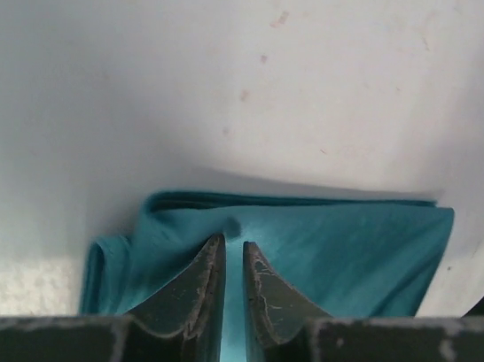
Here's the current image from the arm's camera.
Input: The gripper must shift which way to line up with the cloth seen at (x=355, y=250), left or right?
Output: Hmm, right.
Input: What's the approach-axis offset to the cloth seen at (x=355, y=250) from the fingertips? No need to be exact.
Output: 4 centimetres in the pointing direction.
